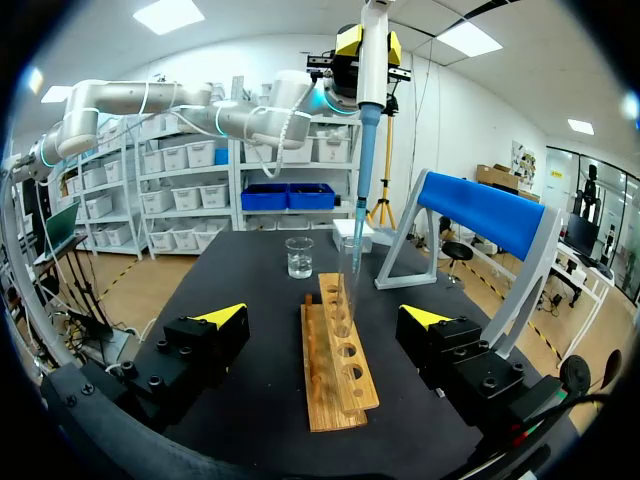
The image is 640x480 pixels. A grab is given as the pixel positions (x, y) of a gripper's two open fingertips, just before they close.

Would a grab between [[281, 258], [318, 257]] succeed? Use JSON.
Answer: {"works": true}

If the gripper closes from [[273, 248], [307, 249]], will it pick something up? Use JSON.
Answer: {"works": false, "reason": "finger_hits_object"}

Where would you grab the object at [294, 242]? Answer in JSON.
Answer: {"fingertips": [[281, 254], [317, 254]]}

